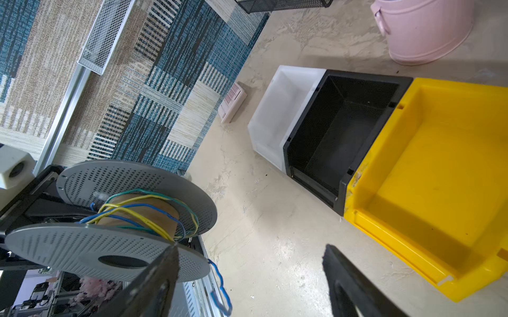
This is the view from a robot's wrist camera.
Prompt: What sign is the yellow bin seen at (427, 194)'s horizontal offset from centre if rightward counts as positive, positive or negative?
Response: Positive

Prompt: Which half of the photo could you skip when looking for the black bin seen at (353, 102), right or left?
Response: Left

